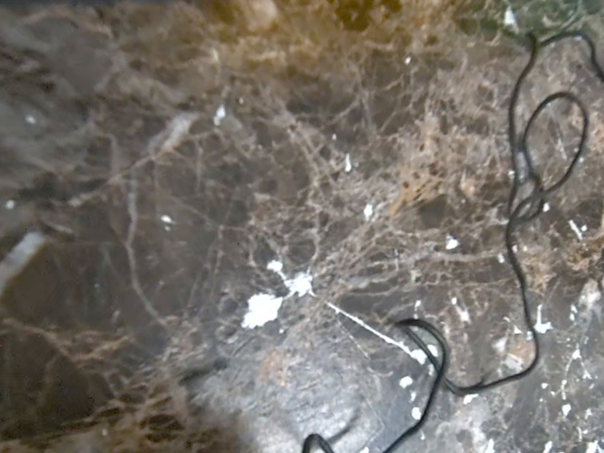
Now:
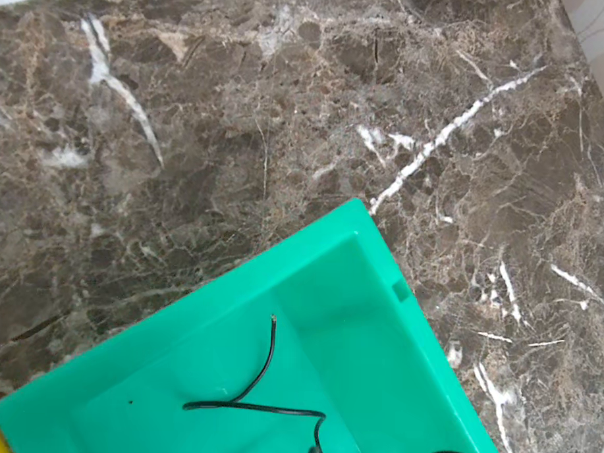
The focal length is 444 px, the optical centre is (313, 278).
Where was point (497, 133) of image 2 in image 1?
out of view
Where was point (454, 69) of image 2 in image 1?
out of view
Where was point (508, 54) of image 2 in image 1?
out of view
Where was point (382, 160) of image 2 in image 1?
out of view
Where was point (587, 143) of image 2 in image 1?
out of view
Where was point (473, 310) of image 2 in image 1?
out of view
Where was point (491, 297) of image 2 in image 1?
out of view
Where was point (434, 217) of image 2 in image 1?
out of view
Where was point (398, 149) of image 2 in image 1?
out of view
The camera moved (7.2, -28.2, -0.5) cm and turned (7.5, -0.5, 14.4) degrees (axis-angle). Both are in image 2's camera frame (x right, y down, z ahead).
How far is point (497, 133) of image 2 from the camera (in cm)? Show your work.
Match in image 1: out of view, so can't triangulate
Estimated depth ≈ 33.3 cm
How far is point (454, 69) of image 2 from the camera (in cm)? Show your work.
Match in image 1: out of view, so can't triangulate
Estimated depth ≈ 32.4 cm
